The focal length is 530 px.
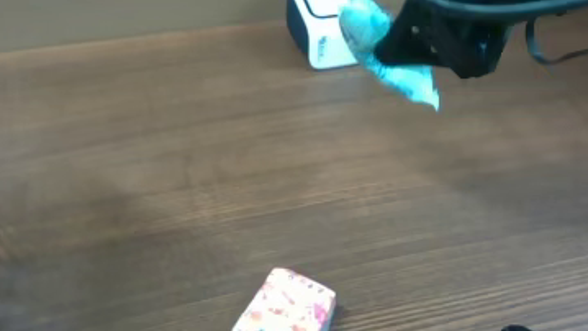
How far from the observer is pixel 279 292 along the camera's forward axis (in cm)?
41.9

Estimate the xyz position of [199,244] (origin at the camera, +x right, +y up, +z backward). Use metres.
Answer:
(-0.087, -0.072, -0.479)

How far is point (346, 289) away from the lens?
45.6 centimetres

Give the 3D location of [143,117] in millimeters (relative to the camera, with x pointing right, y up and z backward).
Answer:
(-179, 57, -615)

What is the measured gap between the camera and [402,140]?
614mm

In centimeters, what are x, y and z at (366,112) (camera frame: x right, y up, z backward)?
(8.4, 6.4, -65.1)

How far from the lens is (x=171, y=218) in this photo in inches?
19.72

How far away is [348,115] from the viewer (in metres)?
0.64

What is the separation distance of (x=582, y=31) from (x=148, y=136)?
66.9 centimetres

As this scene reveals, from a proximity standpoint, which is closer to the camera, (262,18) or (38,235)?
(38,235)

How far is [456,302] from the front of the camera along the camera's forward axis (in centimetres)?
45.5

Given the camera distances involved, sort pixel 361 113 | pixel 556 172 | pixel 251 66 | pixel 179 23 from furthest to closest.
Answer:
pixel 179 23, pixel 251 66, pixel 361 113, pixel 556 172

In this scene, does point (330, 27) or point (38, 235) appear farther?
point (330, 27)

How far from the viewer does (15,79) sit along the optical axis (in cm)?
65.6

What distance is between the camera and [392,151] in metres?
0.60

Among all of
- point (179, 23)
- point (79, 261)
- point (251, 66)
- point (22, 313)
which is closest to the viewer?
point (22, 313)

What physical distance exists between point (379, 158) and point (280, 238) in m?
0.16

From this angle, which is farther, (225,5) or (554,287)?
(225,5)

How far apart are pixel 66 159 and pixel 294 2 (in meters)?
0.36

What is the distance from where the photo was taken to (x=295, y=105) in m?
0.65

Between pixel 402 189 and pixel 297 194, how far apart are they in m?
0.11

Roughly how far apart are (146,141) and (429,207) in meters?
0.31

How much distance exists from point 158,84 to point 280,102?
0.523 ft
